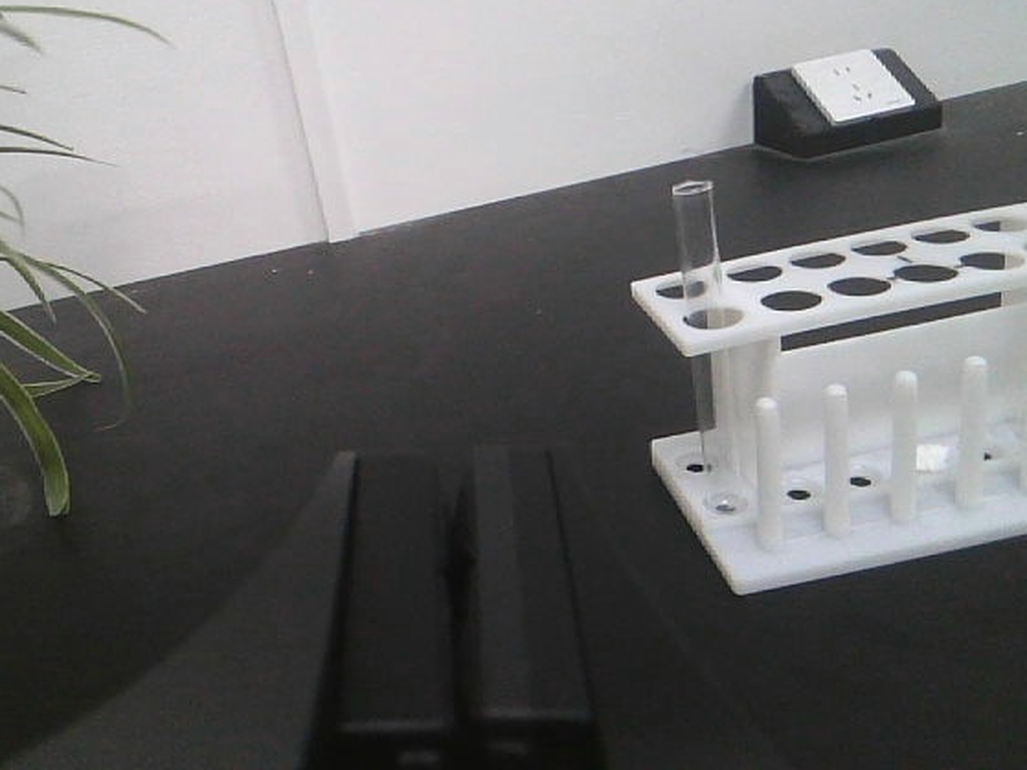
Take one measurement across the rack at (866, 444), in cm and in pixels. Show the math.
Physical size ≈ 14.2 cm
Opposite edges: (835, 239), (885, 564)
Size in the image = √((885 - 835)² + (564 - 239)²) = 329 px
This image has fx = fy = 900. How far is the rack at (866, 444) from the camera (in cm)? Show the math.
Depth = focal length · physical size / size in the image = 900 · 14.2 / 329 = 38.8 cm
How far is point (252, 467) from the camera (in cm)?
49.7
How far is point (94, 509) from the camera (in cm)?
48.4
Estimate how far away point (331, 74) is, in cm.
81.5
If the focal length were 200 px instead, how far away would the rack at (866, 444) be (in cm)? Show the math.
Depth = focal length · physical size / size in the image = 200 · 14.2 / 329 = 8.6 cm
